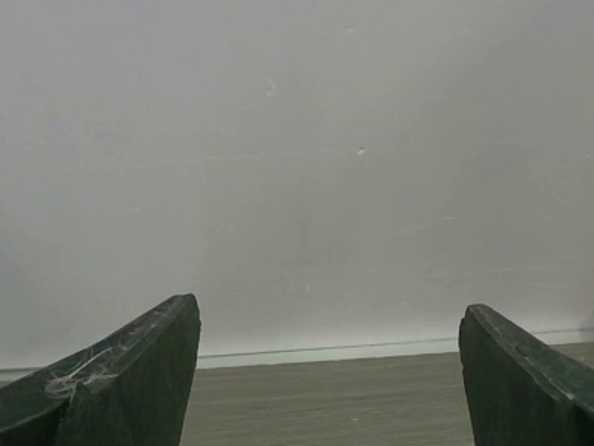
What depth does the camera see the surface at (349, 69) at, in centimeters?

Somewhere near 44 cm.

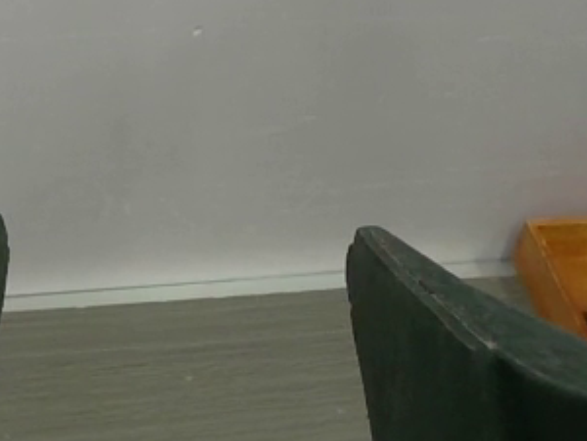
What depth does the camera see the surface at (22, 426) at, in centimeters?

Somewhere near 53 cm.

